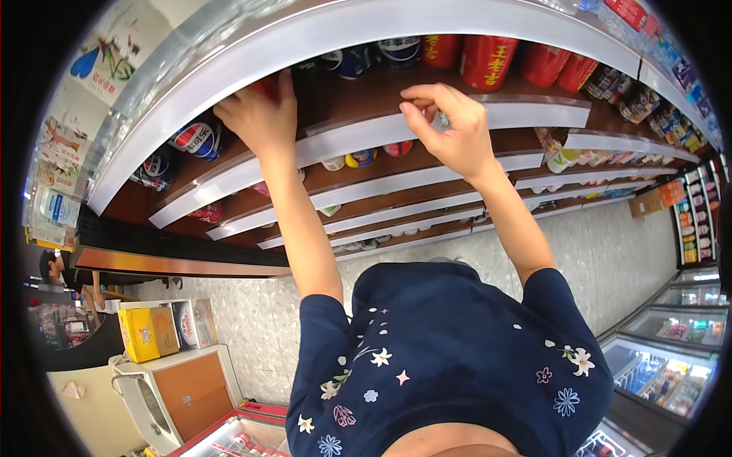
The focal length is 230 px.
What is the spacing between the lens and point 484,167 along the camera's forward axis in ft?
0.72

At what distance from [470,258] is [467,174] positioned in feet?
4.29

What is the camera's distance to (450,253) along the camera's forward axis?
1471 mm

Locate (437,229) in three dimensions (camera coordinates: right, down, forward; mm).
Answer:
(323, -79, 1278)

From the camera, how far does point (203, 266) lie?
152.2cm

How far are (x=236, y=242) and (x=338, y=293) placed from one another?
594mm

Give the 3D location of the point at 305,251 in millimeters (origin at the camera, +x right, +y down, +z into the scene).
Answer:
(-98, 9, 299)

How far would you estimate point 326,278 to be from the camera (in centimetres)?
32.6

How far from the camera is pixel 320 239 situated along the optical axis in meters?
0.31

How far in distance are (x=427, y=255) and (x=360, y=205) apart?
0.90m

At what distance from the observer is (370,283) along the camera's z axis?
0.51 metres

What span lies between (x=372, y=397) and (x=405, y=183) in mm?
399

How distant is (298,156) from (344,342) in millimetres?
258

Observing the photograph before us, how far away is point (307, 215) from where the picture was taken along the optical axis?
10.94 inches

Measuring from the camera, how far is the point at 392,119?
25.6 centimetres

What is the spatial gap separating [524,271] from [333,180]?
1.451 ft

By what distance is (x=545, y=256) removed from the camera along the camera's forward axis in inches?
11.22

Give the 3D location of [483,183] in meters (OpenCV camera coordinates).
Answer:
(0.114, -0.067, 0.233)
